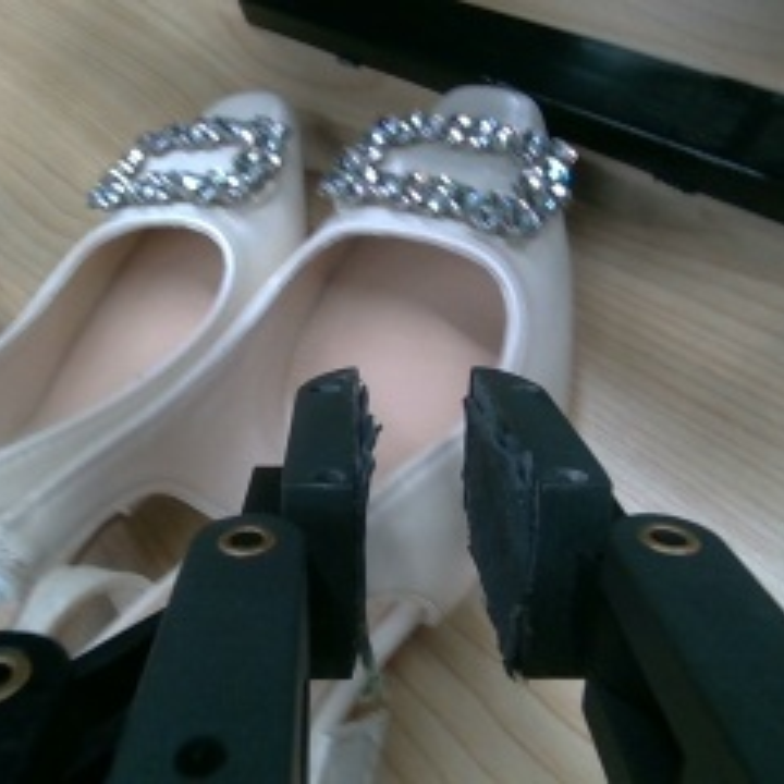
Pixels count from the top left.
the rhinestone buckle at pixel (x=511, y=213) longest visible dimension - 56 millimetres
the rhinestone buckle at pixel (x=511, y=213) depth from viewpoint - 160 millimetres
